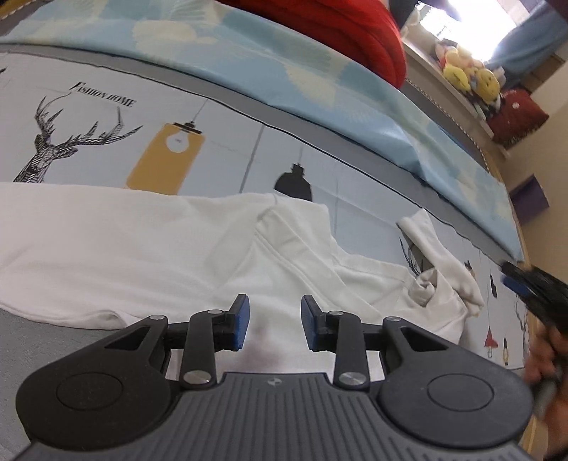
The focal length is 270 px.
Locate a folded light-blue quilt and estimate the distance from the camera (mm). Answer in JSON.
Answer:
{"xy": [319, 82], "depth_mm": 479}

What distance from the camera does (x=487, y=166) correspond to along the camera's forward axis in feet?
3.273

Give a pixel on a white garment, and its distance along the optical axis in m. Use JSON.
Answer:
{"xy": [141, 248], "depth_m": 0.243}

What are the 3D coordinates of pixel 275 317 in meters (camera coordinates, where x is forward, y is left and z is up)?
(0.278, 0.003, -0.085)

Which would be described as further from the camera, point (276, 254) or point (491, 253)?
point (491, 253)

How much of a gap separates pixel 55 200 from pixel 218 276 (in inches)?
8.30

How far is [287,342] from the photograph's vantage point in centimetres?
27.0

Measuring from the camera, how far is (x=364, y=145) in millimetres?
494

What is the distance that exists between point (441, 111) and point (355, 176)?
3.236 feet

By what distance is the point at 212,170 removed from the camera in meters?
0.320

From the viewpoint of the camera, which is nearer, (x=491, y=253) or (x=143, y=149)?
(x=143, y=149)

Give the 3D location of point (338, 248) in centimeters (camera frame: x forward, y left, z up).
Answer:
(35.7, -8.3, -1.2)

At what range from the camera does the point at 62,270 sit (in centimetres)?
19.5

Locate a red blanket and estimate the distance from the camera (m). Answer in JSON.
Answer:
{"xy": [355, 32], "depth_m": 0.441}

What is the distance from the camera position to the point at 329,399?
5.3cm

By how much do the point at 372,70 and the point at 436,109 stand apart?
673mm

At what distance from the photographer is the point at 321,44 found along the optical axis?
47.9cm

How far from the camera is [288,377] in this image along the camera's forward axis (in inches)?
2.44

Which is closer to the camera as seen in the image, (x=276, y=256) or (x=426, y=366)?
(x=426, y=366)

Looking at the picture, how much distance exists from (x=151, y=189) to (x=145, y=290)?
117 mm

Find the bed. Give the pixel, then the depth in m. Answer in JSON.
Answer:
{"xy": [220, 141], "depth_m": 0.344}
